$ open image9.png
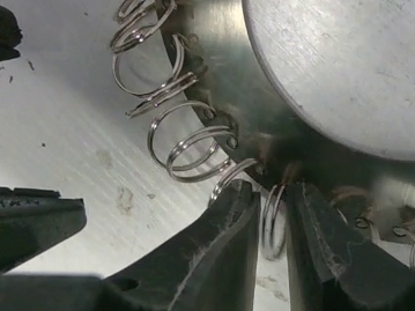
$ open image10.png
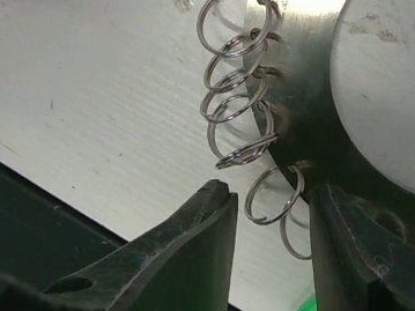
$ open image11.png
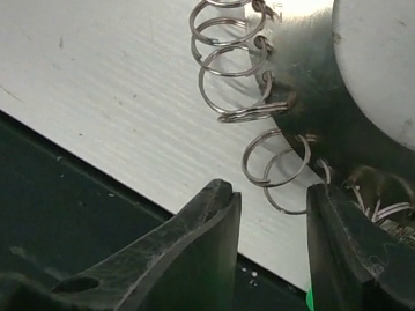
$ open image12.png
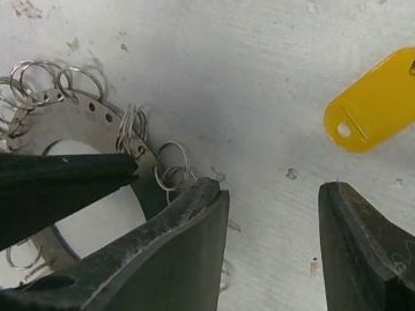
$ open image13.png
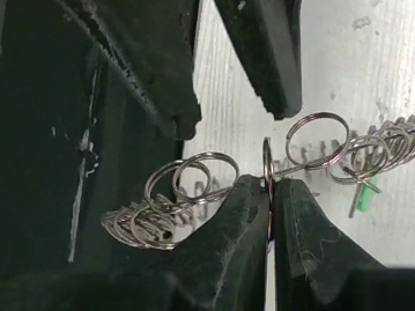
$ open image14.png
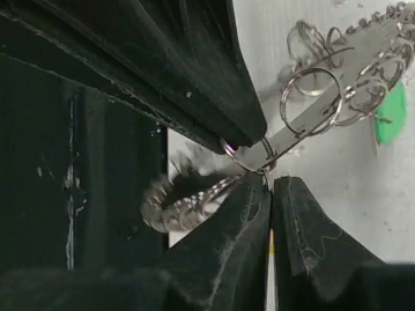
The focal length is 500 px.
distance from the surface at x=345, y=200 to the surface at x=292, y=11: 11.1 cm
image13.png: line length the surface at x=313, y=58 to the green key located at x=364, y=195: 9.6 cm
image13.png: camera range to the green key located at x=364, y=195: 31.8 cm
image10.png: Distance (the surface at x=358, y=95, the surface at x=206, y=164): 6.2 cm
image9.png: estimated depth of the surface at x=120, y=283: 7.5 cm
